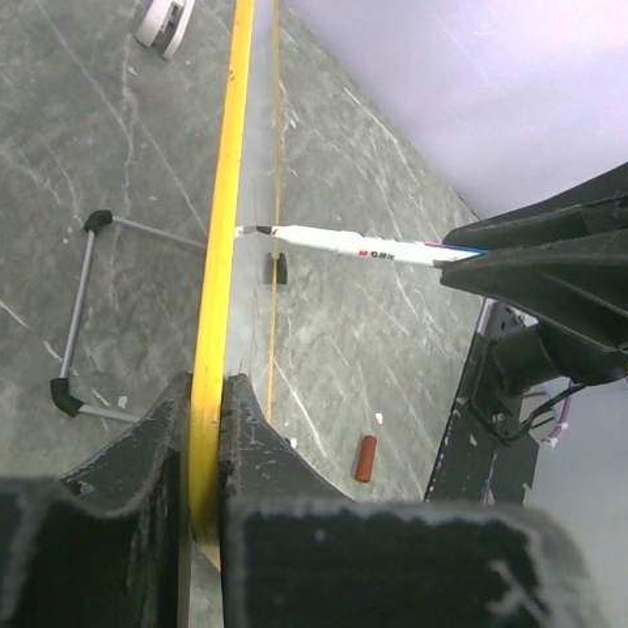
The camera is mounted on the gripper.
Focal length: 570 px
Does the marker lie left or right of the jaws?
Right.
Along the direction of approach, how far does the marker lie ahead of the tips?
About 9.5 centimetres.
